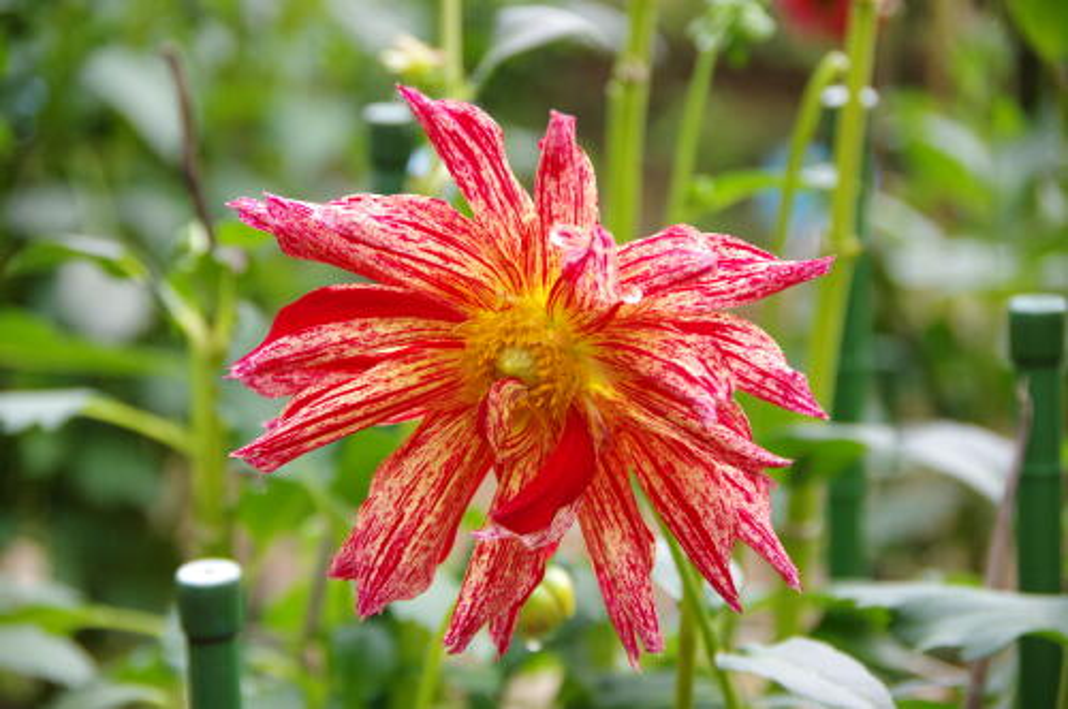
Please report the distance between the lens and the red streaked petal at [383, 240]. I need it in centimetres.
53.2 cm
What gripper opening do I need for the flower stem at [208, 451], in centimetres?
1.0 cm
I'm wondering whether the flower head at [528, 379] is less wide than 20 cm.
yes
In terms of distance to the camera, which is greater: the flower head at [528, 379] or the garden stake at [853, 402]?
the garden stake
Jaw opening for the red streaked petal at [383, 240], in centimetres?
1.8 cm
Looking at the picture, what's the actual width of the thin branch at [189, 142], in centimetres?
0.3 cm
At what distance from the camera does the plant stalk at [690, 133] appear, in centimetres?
72.5 cm
